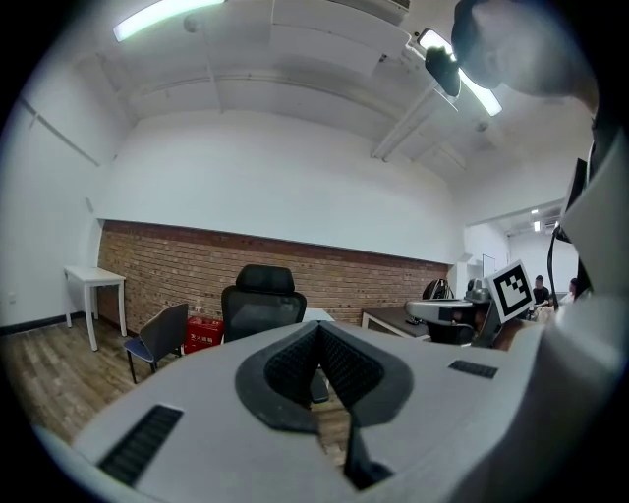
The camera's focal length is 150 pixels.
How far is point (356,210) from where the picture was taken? Approximately 1.56 meters
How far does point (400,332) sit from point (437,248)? Approximately 1.60 meters
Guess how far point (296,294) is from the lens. Approximately 0.89 meters
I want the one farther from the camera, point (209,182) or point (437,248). Point (437,248)
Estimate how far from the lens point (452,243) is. Approximately 1.98 meters
